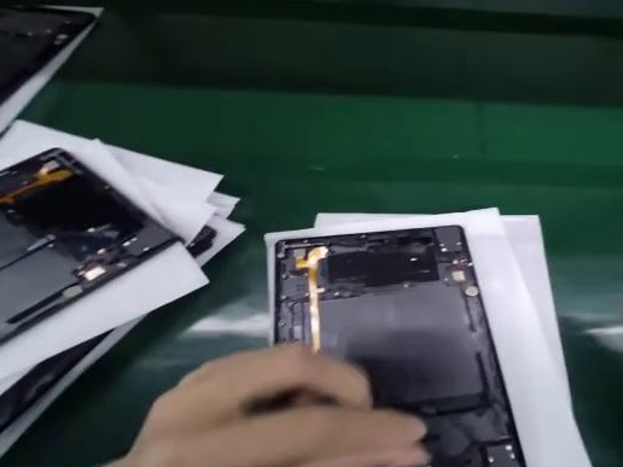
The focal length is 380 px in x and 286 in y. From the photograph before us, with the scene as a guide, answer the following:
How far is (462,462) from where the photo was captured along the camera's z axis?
0.233 meters

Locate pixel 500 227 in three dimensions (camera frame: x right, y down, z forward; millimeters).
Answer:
(160, -6, 291)

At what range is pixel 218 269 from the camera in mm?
380

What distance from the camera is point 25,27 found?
0.561m

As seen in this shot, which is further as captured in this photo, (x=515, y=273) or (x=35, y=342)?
(x=35, y=342)

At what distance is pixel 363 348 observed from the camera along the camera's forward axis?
0.922 ft

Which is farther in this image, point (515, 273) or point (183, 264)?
point (183, 264)

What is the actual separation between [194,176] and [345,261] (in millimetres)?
155

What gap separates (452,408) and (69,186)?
0.362 m

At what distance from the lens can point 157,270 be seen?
318 mm

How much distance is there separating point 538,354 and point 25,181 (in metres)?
0.431

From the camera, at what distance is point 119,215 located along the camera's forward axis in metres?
0.347

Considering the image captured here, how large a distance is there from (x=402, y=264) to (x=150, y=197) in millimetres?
211

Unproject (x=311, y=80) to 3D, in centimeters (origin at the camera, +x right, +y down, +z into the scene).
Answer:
(1.0, -50.6, 96.8)

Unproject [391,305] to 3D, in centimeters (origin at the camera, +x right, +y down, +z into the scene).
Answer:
(6.4, 7.4, 28.9)

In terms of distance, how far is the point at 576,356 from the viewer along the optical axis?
1.002ft

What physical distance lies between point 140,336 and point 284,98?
14.40 inches

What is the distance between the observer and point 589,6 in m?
0.786

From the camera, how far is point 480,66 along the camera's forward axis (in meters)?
0.833

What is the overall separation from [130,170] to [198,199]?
0.066 m
